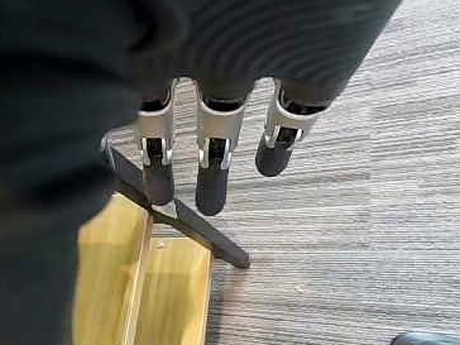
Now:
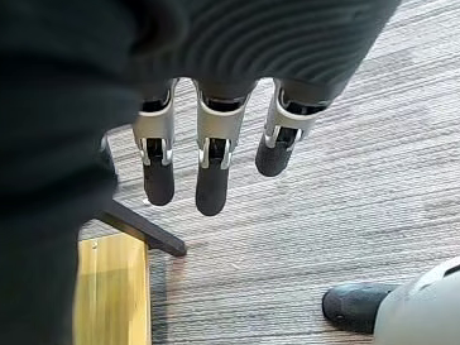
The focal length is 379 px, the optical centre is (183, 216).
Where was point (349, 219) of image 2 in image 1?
[435, 262]
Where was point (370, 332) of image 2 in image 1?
out of view
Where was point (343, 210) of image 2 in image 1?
[429, 251]
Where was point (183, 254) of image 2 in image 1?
[246, 267]
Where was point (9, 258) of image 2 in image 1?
on the gripper
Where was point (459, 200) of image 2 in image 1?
out of view
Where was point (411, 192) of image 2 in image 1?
out of view
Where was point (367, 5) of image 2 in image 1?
on the gripper
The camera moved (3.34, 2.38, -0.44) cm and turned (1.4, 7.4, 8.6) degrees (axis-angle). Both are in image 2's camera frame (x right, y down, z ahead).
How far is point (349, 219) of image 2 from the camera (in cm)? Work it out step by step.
Match in image 1: (435, 262)
Lens distortion: small
Corrected for the turn = (435, 262) rotated by (-1.4, -7.4, -8.6) degrees = (374, 236)
Disparity in x = 374 - 349 = 25 px
Pixels from centre = 374 - 183 = 191 px
Depth = (focal length * move right - pixels from centre * move ahead) / disparity = (379 * 3.34 - 191 * (-0.44)) / 25 = (1265.86 - (-84.04)) / 25 = 1349.9 / 25 = 54.0 cm
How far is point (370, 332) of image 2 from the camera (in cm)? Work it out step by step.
Match in image 1: out of view, so can't triangulate
Estimated depth ~ 49.9 cm
